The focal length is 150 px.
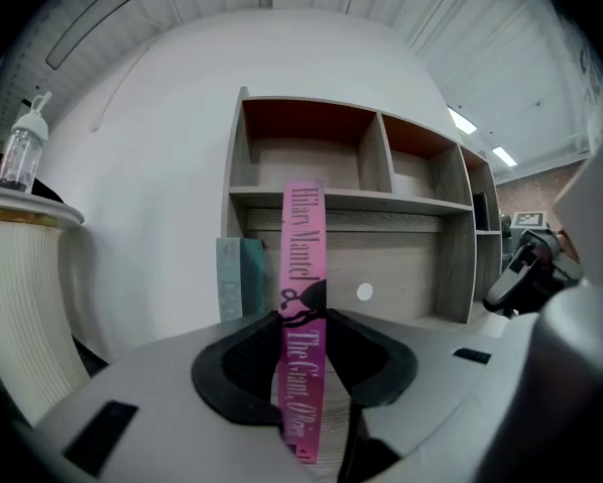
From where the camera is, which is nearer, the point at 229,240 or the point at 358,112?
the point at 229,240

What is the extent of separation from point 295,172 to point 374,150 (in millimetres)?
201

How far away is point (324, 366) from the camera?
9.0 centimetres

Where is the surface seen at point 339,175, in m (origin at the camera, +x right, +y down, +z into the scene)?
(0.102, -0.177, 0.384)

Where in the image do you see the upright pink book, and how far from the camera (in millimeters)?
(306,245), 101 millimeters

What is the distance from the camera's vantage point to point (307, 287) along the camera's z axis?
9.7cm

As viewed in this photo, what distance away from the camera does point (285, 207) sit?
10.6 cm

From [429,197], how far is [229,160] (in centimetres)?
58.4

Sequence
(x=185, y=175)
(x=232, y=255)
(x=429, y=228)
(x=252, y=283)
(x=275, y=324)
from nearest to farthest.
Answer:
(x=275, y=324) < (x=232, y=255) < (x=252, y=283) < (x=185, y=175) < (x=429, y=228)

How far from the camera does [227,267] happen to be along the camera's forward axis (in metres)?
0.192

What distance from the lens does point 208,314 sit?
35.4 centimetres

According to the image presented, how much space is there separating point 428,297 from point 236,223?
0.604m

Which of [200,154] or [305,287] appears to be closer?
[305,287]

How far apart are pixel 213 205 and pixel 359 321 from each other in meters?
0.410

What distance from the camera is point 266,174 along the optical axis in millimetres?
367

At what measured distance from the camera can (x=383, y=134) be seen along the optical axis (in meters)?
0.259

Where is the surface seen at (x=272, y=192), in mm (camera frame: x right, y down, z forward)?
(-47, -80, 238)

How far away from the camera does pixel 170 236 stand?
34.7 centimetres
